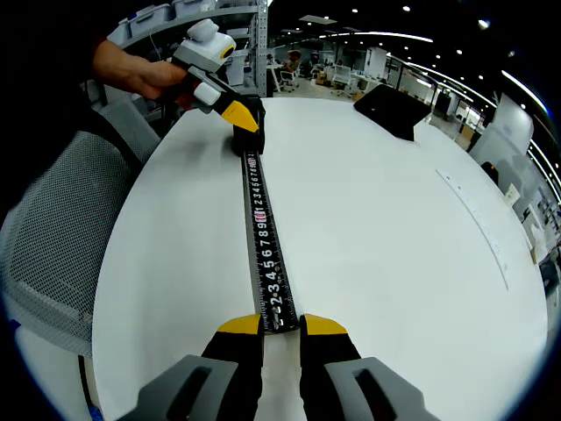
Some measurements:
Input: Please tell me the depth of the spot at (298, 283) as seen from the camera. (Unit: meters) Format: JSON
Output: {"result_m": 0.145}
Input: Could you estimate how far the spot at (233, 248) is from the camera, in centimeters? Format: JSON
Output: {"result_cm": 16.1}
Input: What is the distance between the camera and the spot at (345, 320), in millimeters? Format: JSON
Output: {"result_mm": 126}
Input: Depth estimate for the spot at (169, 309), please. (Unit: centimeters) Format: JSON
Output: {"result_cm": 12.0}
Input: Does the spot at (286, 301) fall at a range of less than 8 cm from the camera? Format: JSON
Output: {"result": false}
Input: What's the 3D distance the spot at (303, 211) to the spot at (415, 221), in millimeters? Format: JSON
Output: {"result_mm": 150}
